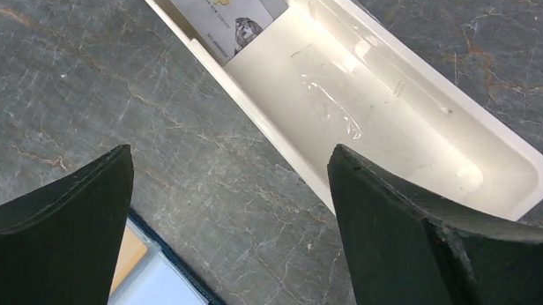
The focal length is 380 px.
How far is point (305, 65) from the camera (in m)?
0.295
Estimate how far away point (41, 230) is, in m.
0.078
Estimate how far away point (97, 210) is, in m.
0.109
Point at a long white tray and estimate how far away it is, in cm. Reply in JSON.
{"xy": [331, 85], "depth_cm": 28.6}
